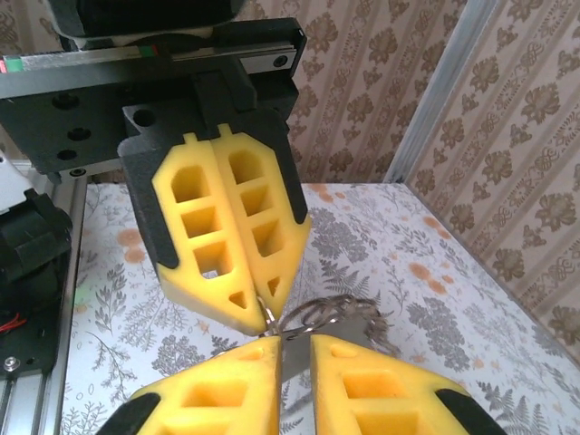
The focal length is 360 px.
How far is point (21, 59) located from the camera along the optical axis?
0.307ft

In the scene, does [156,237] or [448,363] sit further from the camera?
[448,363]

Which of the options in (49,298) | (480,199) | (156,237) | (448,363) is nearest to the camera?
(156,237)

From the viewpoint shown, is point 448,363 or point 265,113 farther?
point 448,363

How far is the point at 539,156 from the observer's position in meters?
0.636

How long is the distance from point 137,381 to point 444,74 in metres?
0.819

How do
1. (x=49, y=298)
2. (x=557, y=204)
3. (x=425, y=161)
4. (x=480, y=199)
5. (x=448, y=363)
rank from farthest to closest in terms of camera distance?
(x=425, y=161)
(x=480, y=199)
(x=557, y=204)
(x=448, y=363)
(x=49, y=298)

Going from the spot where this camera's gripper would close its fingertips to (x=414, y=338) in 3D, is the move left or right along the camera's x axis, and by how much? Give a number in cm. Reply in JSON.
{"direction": "right", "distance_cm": 18.0}

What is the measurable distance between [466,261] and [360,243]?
226 mm

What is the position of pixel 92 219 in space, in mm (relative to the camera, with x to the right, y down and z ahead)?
(-313, 4, 551)

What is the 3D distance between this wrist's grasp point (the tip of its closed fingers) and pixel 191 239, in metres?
0.043

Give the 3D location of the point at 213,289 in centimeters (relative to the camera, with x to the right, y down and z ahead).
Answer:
(-2.3, 2.1, 10.4)

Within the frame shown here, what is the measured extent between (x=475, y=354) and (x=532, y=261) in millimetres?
250

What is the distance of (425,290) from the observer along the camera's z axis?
60.9 centimetres

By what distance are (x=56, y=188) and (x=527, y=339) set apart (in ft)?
2.690

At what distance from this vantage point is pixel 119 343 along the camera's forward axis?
0.412 metres

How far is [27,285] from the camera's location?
37.3 centimetres

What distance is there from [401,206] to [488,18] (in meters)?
0.417

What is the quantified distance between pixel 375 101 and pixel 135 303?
0.636 m

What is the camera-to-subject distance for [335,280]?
577 millimetres

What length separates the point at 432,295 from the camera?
1.980 feet

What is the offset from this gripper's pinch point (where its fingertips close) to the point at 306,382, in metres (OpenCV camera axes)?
(0.016, 0.167, 0.337)

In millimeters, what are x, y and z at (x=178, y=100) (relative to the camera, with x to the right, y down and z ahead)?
(-36, -36, 109)

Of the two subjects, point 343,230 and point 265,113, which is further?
point 343,230

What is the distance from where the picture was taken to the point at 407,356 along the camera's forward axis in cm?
49.6

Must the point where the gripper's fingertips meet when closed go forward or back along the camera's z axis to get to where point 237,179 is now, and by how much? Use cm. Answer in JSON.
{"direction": "forward", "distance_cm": 2.7}

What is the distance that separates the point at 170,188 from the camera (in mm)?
101
